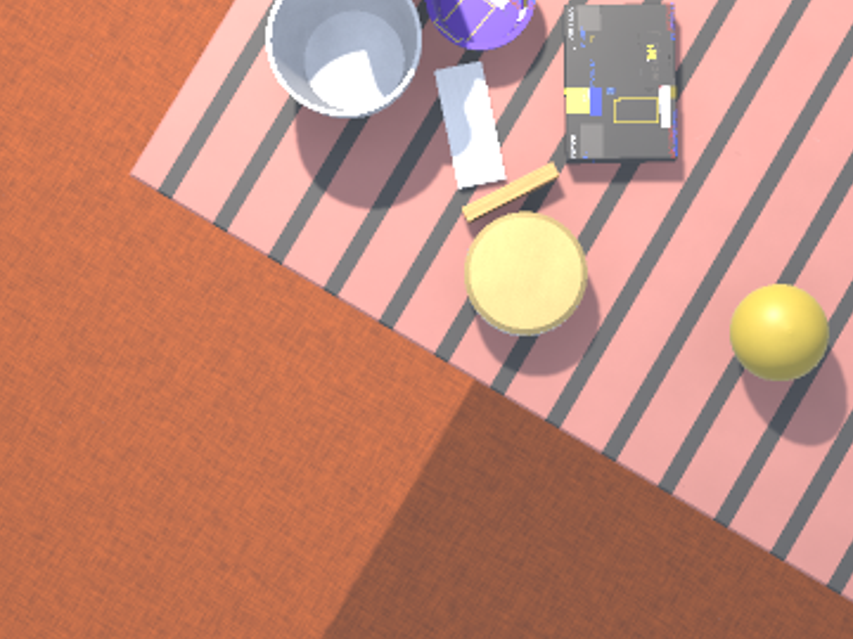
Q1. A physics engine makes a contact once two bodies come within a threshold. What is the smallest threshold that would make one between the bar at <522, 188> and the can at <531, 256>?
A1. 0.4 in.

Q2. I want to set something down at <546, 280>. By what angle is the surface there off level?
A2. 0 degrees.

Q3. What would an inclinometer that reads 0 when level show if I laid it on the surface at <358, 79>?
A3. 0 degrees.

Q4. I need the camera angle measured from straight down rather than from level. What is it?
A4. 4 degrees.

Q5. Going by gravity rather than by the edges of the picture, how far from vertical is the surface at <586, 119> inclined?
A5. 90 degrees.

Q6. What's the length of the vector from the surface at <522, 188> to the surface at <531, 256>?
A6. 2.1 in.

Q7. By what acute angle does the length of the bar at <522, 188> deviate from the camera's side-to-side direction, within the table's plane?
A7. 27 degrees.

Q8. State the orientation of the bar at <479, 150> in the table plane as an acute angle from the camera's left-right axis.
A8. 78 degrees.

